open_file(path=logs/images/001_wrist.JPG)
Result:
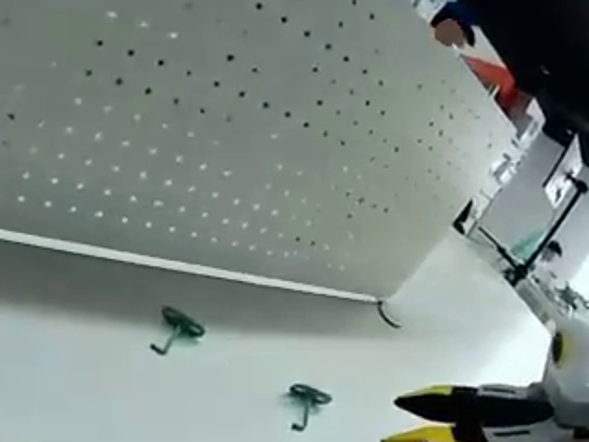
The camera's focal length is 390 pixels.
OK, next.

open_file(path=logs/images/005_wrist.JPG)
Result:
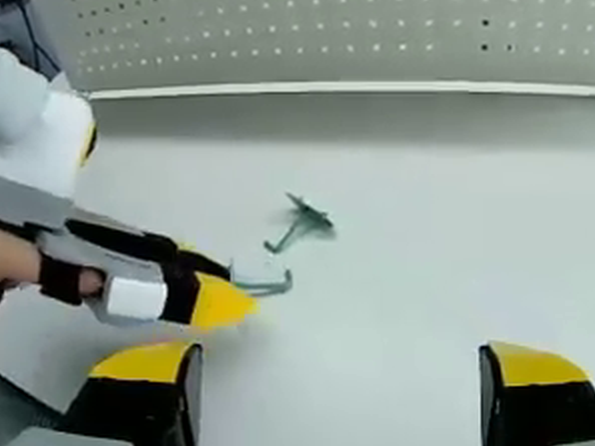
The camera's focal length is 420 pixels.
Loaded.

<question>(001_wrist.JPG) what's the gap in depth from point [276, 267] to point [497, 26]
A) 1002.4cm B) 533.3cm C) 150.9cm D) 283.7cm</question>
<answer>D)</answer>
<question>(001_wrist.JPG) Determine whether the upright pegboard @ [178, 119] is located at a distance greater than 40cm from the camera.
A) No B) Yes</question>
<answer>A)</answer>
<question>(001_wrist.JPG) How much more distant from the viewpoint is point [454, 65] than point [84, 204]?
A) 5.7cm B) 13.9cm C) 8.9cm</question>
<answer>C)</answer>
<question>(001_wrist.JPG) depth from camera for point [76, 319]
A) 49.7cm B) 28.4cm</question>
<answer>B)</answer>
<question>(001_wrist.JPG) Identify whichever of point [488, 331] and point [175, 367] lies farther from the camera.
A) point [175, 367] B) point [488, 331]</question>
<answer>B)</answer>
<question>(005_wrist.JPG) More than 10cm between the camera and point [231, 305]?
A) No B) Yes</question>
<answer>B)</answer>
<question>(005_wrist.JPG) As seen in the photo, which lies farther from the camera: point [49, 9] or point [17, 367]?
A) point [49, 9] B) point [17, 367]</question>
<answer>A)</answer>
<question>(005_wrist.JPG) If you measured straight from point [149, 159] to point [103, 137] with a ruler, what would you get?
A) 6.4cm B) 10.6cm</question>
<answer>B)</answer>
